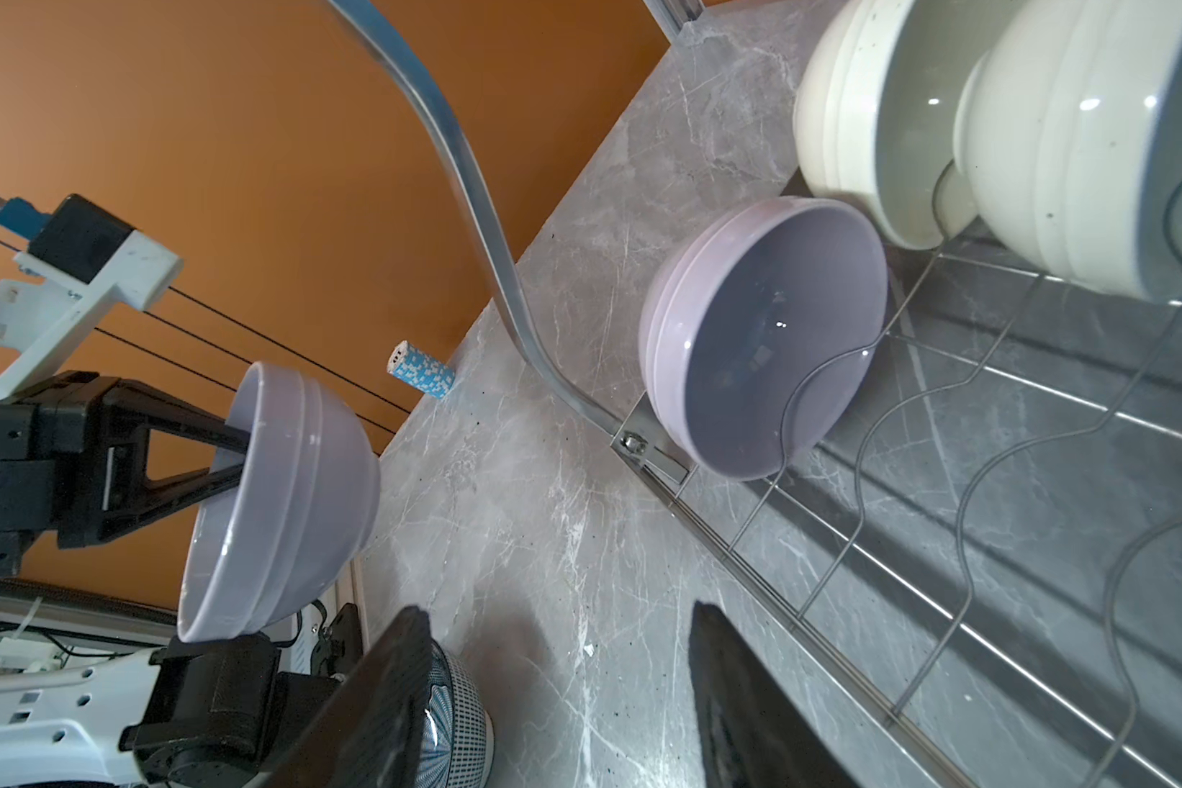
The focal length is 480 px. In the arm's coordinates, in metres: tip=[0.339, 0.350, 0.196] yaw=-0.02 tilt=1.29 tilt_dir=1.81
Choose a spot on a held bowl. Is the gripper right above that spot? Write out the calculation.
Held bowl: at (289, 501)
Going straight down, the gripper lands at: (859, 734)
Error right in the image ≈ -0.136 m
Error up in the image ≈ 0.063 m
Image right, in the arm's axes = (cos(yaw), sin(yaw)) = (cos(-0.02), sin(-0.02)) = (1.000, -0.020)
Image up, in the arm's axes = (-sin(yaw), cos(yaw)) = (0.020, 1.000)
Move = error right × image right + error up × image up = -0.136 × (1.000, -0.020) + 0.063 × (0.020, 1.000) = (-0.135, 0.066) m
Goal = tip + move = (0.339, 0.350) + (-0.135, 0.066) = (0.204, 0.416) m
Distance to move = √((-0.135)² + 0.066²) = 0.150 m
Lined up (within 0.02 m)? 0.150 ≥ 0.02, so no
